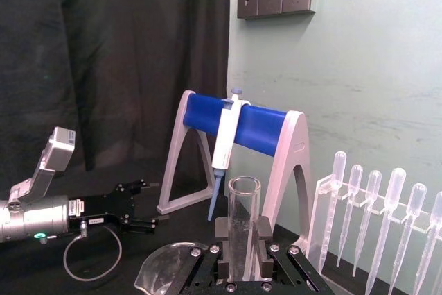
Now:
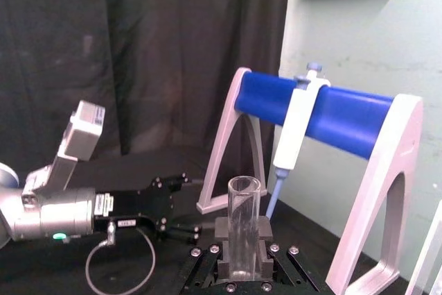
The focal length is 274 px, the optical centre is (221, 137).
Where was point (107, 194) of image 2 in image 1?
[78, 199]
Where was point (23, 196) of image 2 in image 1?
[9, 204]
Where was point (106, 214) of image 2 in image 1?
[78, 215]
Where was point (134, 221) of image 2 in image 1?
[102, 219]
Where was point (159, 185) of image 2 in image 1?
[122, 189]
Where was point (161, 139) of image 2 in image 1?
[123, 153]
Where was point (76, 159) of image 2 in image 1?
[54, 171]
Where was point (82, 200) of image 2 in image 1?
[57, 205]
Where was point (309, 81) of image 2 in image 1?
[233, 102]
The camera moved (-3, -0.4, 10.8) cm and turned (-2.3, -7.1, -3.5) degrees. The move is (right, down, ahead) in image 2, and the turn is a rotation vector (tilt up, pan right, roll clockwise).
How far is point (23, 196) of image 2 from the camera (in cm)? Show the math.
Match in image 1: (9, 204)
Lens distortion: small
With the camera's turn undone = (9, 204) rotated by (2.3, 7.1, 3.5) degrees = (57, 177)
Disparity in x = 57 - 23 = 34 px
Pixels from centre = 57 - 221 = -164 px
Depth = (focal length * move right - pixels from centre * move ahead) / disparity = (274 * (-3) - (-164) * 10.8) / 34 = (-822 - (-1771.2)) / 34 = 949.2 / 34 = 27.9 cm
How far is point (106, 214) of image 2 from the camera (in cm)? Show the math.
Match in image 1: (78, 215)
Lens distortion: small
With the camera's turn undone = (78, 215) rotated by (2.3, 7.1, 3.5) degrees = (116, 192)
Disparity in y = 192 - 214 = -22 px
Pixels from centre = 192 - 137 = 55 px
Depth = (focal length * move down - pixels from centre * move ahead) / disparity = (274 * (-0.4) - 55 * 10.8) / (-22) = (-109.6 - 594) / (-22) = -703.6 / (-22) = 32.0 cm
